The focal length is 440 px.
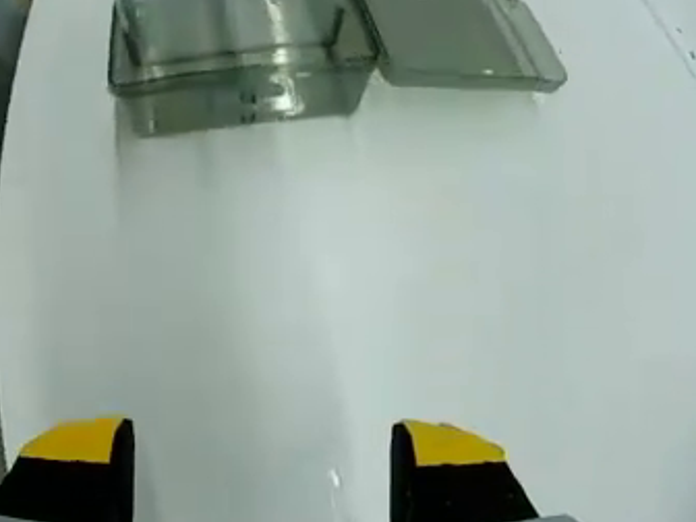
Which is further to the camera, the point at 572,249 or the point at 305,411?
the point at 572,249

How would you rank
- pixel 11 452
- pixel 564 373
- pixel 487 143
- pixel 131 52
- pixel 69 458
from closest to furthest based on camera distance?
pixel 69 458, pixel 11 452, pixel 131 52, pixel 564 373, pixel 487 143

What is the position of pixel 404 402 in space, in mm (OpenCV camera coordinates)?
(26, 60, 180)

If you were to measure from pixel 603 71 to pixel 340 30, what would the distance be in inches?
8.21

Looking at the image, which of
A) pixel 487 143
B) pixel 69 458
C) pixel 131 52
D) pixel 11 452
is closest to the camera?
pixel 69 458

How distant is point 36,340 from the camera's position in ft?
0.51

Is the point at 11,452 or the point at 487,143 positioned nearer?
the point at 11,452

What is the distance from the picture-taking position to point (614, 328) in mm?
209

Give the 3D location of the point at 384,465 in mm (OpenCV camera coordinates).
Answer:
(18, 85, 171)

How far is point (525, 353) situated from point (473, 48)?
0.15m

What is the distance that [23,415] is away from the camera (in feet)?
0.47

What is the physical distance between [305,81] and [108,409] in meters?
0.16

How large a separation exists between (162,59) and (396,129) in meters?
0.13

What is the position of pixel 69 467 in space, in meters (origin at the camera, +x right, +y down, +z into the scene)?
(-0.054, 0.044, 0.069)

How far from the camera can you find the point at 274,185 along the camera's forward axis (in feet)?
0.64

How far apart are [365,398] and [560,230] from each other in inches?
5.29

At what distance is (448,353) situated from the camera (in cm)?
18.9

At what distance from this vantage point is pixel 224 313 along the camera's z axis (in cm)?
17.5

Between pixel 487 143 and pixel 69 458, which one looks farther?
pixel 487 143

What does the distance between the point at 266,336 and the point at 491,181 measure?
0.446ft

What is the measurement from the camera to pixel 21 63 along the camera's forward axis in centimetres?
18.6

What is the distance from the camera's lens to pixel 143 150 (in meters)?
0.19

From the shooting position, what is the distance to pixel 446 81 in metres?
0.19
